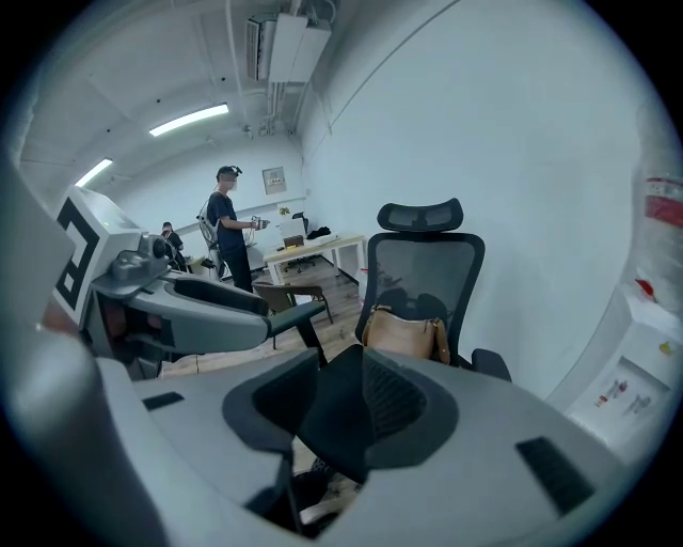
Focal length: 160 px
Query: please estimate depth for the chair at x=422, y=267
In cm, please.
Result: 65.0 cm
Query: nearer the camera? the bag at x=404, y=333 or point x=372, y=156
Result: the bag at x=404, y=333
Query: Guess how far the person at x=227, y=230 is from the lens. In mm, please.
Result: 1318 mm
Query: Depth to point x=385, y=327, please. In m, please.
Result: 0.613 m
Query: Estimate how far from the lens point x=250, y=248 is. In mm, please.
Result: 3206 mm
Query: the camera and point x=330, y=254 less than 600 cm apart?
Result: yes
